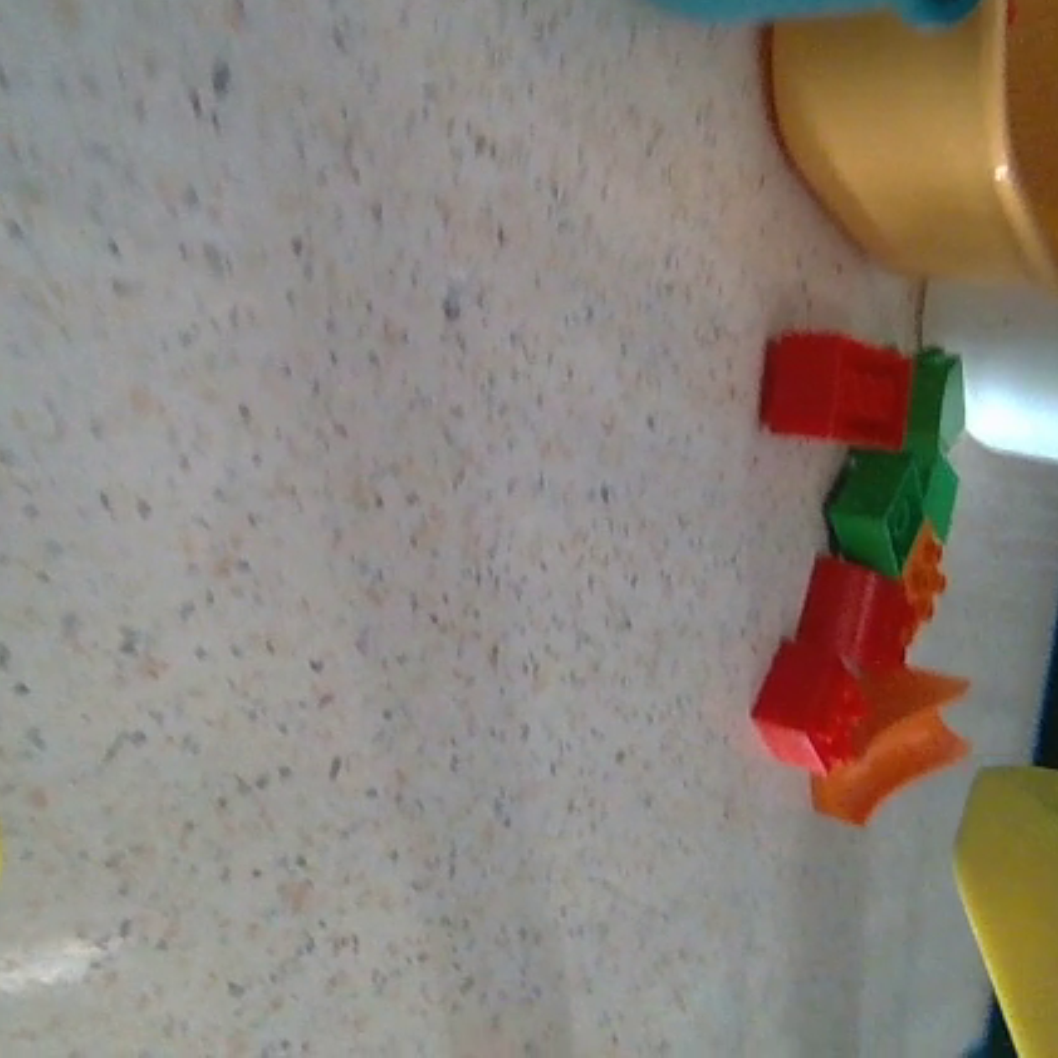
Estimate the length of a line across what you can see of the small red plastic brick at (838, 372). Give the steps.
Actual size ~ 3.0 cm
Endpoints: (829, 437), (844, 335)
Apparent size = sqrt((844 - 829)**2 + (437 - 335)**2) = 103 px
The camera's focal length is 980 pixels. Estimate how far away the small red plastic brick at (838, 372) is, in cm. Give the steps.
Depth = focal length * actual size / apparent size = 980 * 3.0 / 103 = 28.5 cm
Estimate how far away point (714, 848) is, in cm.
31.2
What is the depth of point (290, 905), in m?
0.182
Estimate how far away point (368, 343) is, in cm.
18.2
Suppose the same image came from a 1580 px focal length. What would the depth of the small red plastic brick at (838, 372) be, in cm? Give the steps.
Depth = focal length * actual size / apparent size = 1580 * 3.0 / 103 = 46.0 cm
